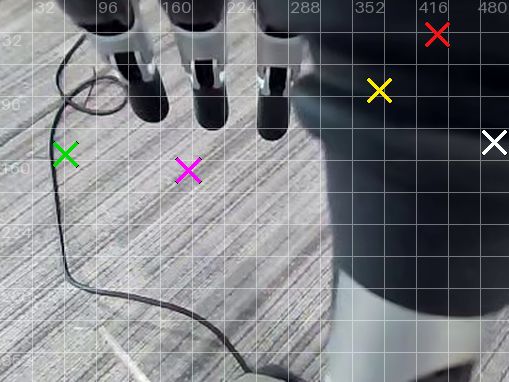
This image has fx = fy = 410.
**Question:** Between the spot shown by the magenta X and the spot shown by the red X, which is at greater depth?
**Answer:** The spot shown by the magenta X

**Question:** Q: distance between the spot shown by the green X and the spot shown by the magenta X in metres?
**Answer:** 0.181 m

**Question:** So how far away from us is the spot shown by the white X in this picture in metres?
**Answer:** 0.072 m

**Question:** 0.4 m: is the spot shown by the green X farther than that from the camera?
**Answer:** Yes

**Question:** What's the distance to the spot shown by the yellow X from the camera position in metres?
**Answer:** 0.078 m

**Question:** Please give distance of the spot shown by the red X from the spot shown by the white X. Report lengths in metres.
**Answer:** 0.021 m

